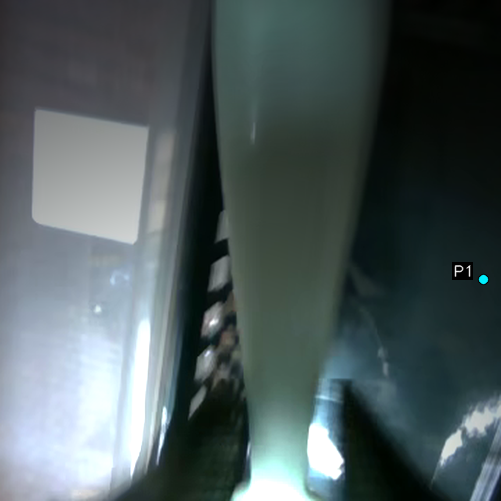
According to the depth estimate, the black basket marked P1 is 164 mm from the camera.
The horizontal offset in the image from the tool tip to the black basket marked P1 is 72 mm right.
